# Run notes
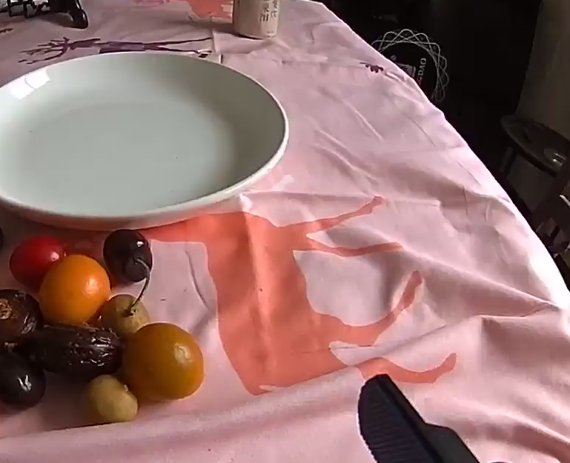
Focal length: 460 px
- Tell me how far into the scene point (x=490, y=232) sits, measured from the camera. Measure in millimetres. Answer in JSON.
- {"result_mm": 334}
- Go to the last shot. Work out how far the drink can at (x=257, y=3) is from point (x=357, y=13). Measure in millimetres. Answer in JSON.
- {"result_mm": 820}
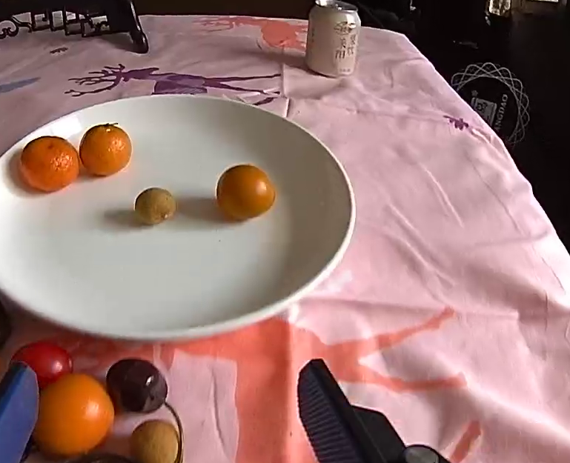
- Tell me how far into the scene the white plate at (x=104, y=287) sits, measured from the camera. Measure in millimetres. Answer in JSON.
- {"result_mm": 251}
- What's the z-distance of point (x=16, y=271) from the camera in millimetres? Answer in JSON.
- {"result_mm": 236}
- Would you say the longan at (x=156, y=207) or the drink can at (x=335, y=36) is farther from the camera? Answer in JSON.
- {"result": "drink can"}
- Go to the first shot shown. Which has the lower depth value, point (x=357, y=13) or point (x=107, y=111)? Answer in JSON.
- {"result": "point (x=107, y=111)"}
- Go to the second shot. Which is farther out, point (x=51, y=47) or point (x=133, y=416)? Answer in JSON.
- {"result": "point (x=51, y=47)"}
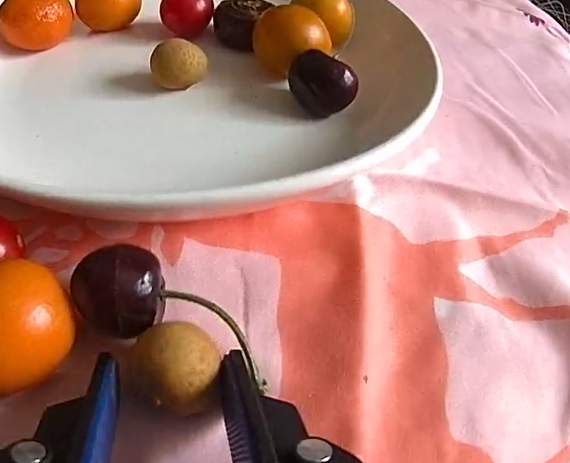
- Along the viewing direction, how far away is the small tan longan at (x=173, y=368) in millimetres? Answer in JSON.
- {"result_mm": 106}
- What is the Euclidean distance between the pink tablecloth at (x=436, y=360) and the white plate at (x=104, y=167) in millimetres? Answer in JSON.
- {"result_mm": 139}
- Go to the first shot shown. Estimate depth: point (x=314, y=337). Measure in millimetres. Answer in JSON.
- {"result_mm": 244}
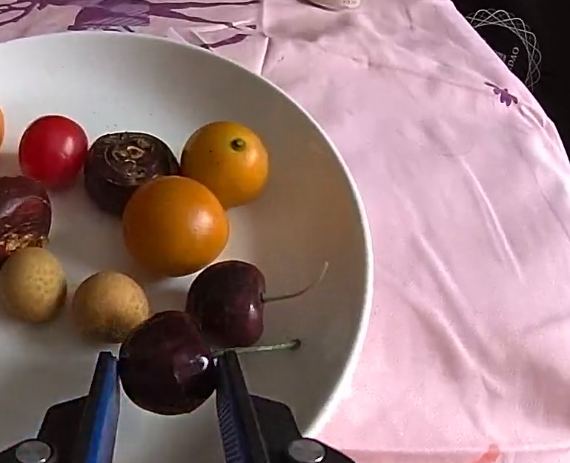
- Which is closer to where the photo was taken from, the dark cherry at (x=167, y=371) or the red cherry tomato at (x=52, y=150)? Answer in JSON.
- {"result": "dark cherry"}
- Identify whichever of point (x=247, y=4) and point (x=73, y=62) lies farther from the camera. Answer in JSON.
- {"result": "point (x=247, y=4)"}
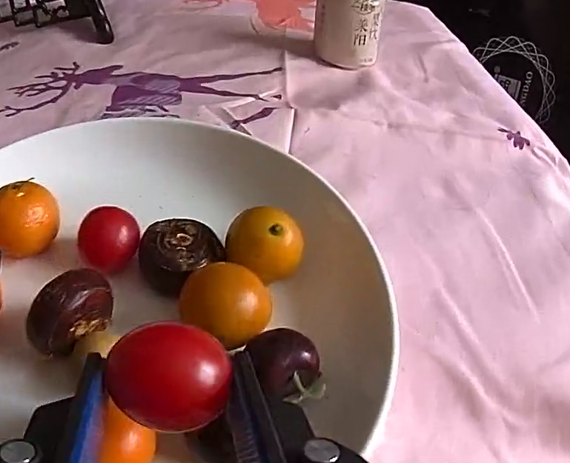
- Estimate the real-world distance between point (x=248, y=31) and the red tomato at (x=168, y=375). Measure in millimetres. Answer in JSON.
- {"result_mm": 443}
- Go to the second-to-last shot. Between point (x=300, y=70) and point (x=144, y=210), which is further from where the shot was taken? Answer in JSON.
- {"result": "point (x=300, y=70)"}
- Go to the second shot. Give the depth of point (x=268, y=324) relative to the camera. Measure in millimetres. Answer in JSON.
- {"result_mm": 254}
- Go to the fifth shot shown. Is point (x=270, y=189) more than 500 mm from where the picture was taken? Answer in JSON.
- {"result": false}
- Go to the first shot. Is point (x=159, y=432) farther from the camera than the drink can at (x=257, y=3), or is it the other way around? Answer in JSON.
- {"result": "drink can at (x=257, y=3)"}
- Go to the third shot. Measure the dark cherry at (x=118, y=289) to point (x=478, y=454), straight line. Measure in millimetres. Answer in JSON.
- {"result_mm": 116}
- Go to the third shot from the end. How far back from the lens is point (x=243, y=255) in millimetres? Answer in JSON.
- {"result_mm": 155}
